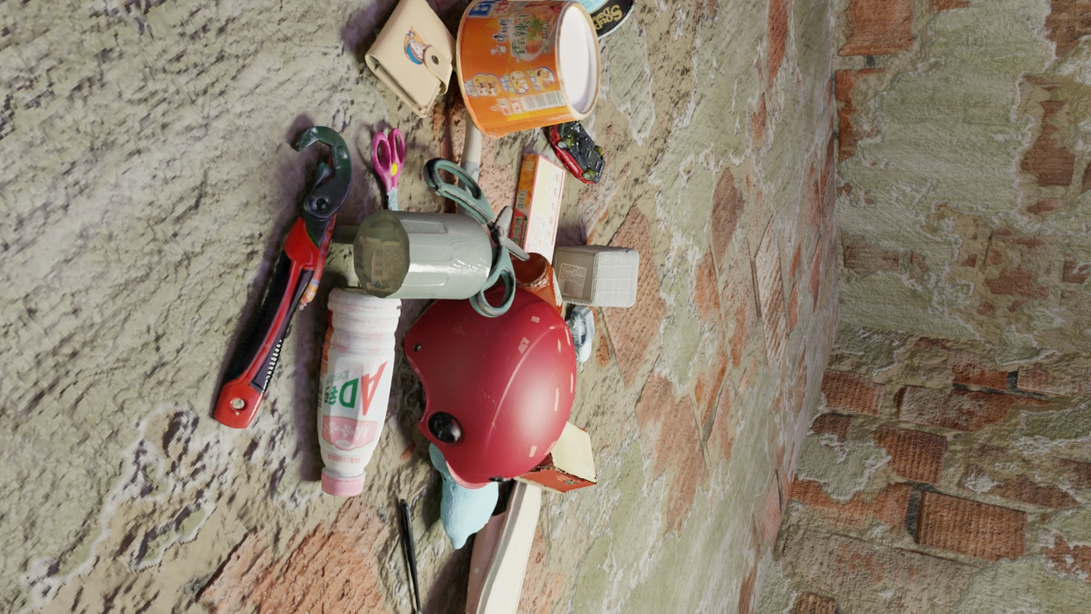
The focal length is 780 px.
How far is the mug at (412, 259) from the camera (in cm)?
74.0
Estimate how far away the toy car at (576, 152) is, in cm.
108.8
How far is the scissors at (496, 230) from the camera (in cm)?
82.8
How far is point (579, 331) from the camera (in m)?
1.175
